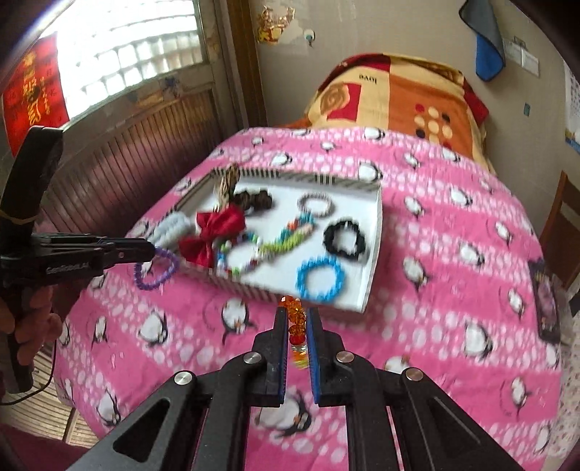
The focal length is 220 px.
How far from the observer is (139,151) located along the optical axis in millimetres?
434

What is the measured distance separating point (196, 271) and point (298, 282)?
0.412ft

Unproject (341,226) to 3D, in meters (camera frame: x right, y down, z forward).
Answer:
(0.070, -0.043, 0.306)

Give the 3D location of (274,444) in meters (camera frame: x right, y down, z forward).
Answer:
(-0.015, 0.173, 0.152)

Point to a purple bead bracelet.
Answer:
[158, 270]

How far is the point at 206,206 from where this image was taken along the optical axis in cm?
38.4

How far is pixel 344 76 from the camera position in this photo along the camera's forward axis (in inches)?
19.64

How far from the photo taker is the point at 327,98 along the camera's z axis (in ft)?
1.719

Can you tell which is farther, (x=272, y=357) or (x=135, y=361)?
(x=135, y=361)

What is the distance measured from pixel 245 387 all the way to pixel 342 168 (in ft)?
1.410

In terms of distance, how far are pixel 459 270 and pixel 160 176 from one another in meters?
0.716

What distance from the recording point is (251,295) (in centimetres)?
25.5

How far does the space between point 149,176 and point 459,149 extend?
82.0 centimetres

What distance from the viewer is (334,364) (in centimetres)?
7.4

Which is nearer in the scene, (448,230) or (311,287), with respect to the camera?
(311,287)

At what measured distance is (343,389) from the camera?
63 millimetres

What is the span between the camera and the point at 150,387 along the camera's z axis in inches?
7.38

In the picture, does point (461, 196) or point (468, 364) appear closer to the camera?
point (468, 364)
